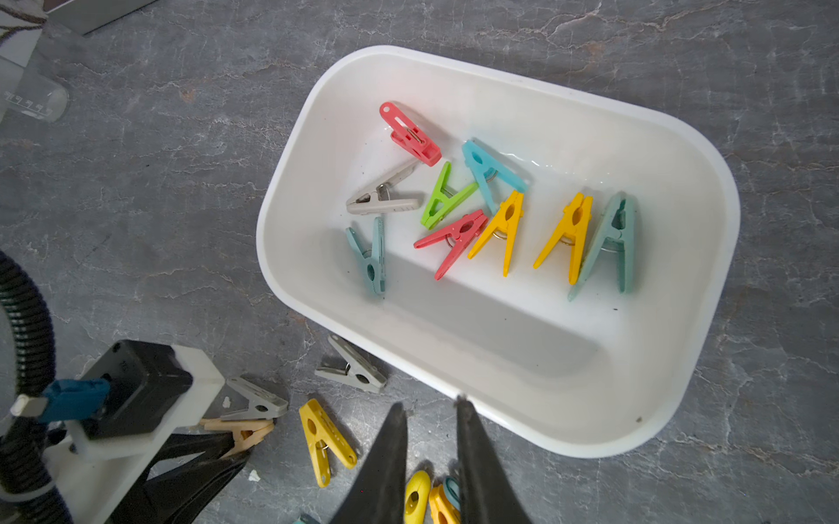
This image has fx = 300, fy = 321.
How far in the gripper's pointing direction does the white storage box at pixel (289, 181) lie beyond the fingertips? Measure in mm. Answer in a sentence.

It's 130 mm.

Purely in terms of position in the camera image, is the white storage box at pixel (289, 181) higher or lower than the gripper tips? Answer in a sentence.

In the camera image, the white storage box at pixel (289, 181) appears higher than the gripper tips.

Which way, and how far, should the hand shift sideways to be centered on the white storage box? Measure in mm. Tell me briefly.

About 90 mm to the left, I think.

